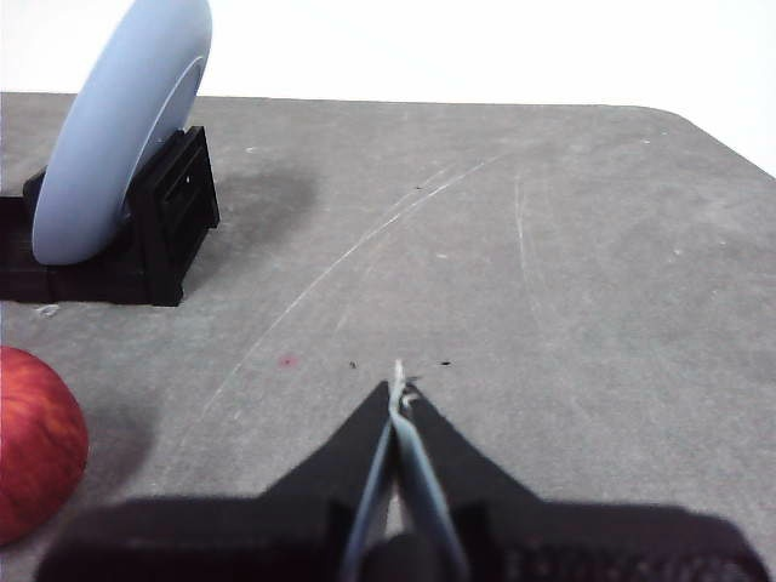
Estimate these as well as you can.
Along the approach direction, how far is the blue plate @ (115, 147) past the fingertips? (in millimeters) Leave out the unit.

162

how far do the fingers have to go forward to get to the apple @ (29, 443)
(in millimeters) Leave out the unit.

46

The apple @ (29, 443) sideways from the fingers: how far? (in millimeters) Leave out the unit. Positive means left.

+130

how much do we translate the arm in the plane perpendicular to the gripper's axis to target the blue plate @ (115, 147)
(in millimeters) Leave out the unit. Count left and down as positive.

(+138, -40)

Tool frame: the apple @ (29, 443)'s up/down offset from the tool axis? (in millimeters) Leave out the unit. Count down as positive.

+48

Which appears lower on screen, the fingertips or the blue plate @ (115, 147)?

the fingertips

